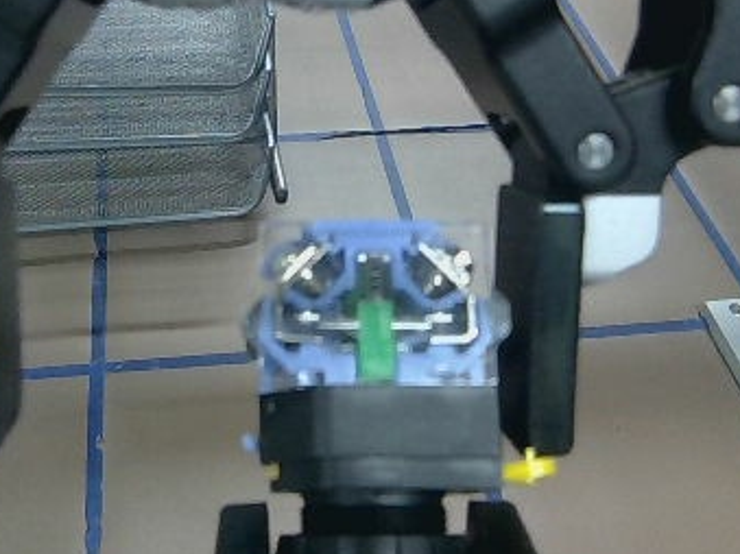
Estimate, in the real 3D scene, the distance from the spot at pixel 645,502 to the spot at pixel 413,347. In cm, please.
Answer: 54.3 centimetres.
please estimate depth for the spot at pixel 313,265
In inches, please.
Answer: 5.7 inches.
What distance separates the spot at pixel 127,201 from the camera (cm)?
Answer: 77.6 centimetres.
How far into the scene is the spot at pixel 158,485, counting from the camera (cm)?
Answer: 61.8 centimetres.
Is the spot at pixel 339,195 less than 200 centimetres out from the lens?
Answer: Yes.
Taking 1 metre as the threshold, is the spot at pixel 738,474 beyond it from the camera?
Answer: No.
